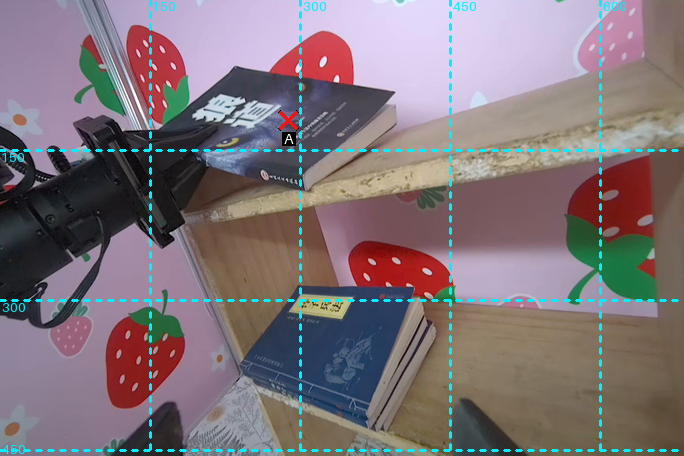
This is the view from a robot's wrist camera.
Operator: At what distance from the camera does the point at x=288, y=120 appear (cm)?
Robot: 28.3 centimeters
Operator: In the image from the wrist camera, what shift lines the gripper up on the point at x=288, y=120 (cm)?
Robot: left: 2.0 centimeters, up: 3.8 centimeters
